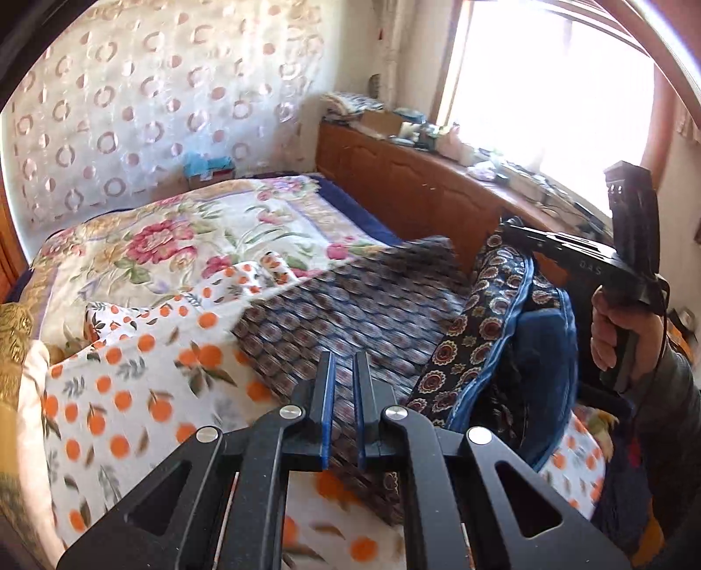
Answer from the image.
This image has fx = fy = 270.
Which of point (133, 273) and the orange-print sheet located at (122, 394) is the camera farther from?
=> Point (133, 273).
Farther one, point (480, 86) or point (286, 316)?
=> Point (480, 86).
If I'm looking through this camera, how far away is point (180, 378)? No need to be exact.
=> Approx. 199 mm.
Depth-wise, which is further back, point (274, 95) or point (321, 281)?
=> Point (274, 95).
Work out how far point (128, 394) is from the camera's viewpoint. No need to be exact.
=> Approx. 171 mm.
